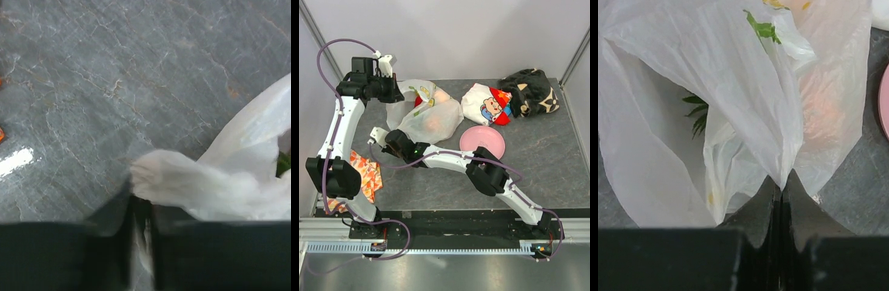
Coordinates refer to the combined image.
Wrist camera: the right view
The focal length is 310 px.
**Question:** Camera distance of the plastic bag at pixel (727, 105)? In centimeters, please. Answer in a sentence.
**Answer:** The camera is separated from the plastic bag at pixel (727, 105) by 13.9 cm.

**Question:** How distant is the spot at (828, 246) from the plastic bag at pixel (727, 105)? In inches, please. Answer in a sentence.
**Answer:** Measured in 3D, the distance from the plastic bag at pixel (727, 105) to the spot at (828, 246) is 4.4 in.

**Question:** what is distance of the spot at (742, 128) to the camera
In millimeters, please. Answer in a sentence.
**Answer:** Seen from the camera, the spot at (742, 128) lies at a depth of 135 mm.

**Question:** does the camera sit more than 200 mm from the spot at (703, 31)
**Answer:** no

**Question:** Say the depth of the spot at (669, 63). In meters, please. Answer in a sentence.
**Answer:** The camera sees the spot at (669, 63) at a depth of 0.150 m.

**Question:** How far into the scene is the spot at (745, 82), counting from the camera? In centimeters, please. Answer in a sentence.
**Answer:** Along the camera's viewing axis, the spot at (745, 82) is 14.2 cm out.

